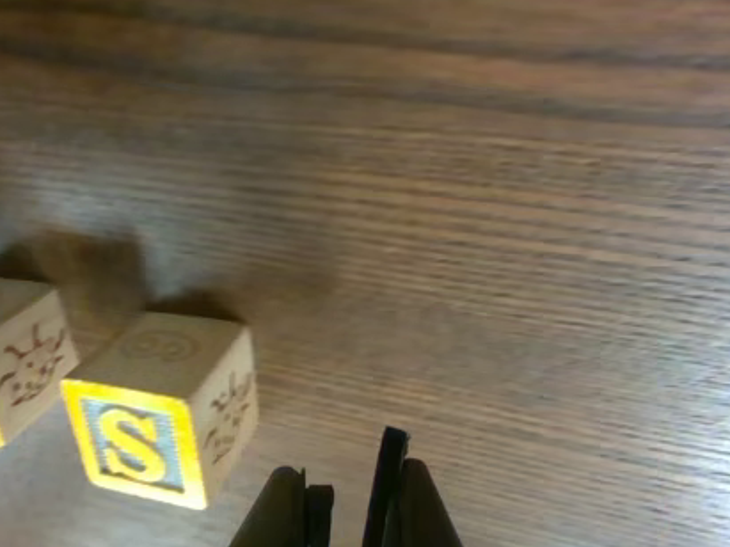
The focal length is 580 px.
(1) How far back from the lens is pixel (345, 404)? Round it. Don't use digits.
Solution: Fourteen centimetres.
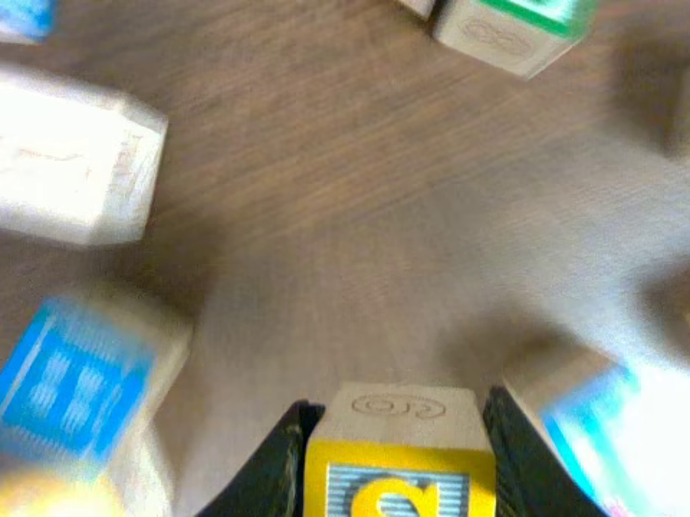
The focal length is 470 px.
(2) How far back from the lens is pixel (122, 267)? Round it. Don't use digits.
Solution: Fourteen centimetres.
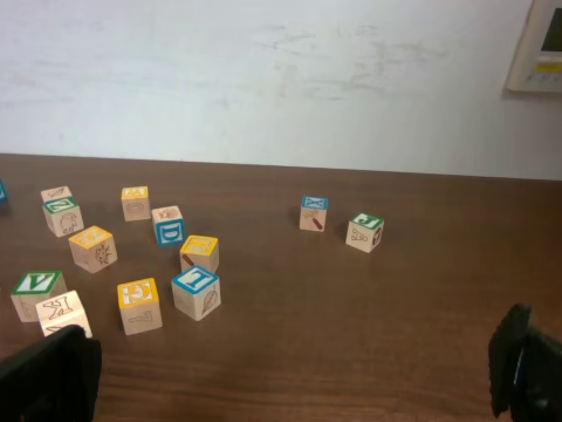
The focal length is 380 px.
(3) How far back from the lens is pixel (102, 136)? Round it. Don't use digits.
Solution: Sixty-two centimetres.
